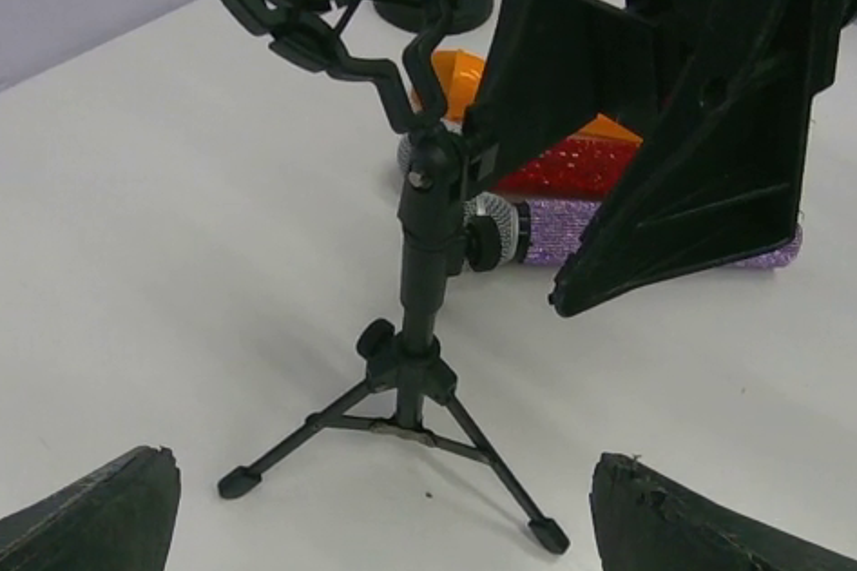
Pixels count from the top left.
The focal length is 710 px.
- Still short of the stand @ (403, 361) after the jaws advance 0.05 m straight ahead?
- yes
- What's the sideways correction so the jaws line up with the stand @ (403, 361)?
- The sideways correction needed to align the end effector with the stand @ (403, 361) is 0.007 m to the right.
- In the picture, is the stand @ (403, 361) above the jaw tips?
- Yes.
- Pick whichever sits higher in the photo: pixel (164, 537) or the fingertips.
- The fingertips are higher in the photo.
